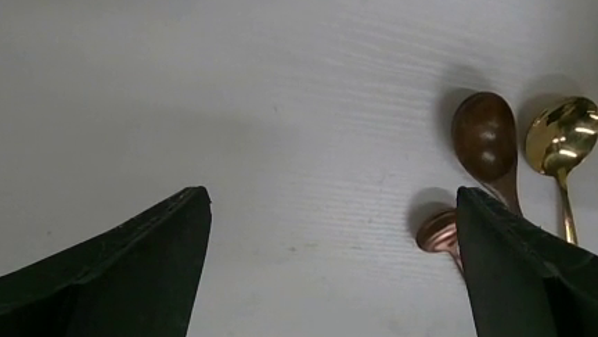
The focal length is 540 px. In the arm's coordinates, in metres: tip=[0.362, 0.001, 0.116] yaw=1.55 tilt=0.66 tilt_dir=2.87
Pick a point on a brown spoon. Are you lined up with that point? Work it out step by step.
Brown spoon: at (486, 135)
Where the gripper would land if lowered straight down: (295, 119)
Gap right in the image: about 0.084 m
Gap up in the image: about -0.007 m
Image right, in the arm's axes = (cos(yaw), sin(yaw)) = (cos(1.55), sin(1.55)) = (0.021, 1.000)
Image up, in the arm's axes = (-sin(yaw), cos(yaw)) = (-1.000, 0.021)
Move = gap right * image right + gap up * image up = 0.084 * (0.021, 1.000) + (-0.007) * (-1.000, 0.021) = (0.009, 0.084) m
New position = tip + move = (0.362, 0.001) + (0.009, 0.084) = (0.371, 0.085) m
Length of the move = sqrt(0.009^2 + 0.084^2) = 0.084 m
Lined up (within 0.02 m)? 0.084 >= 0.02, so no
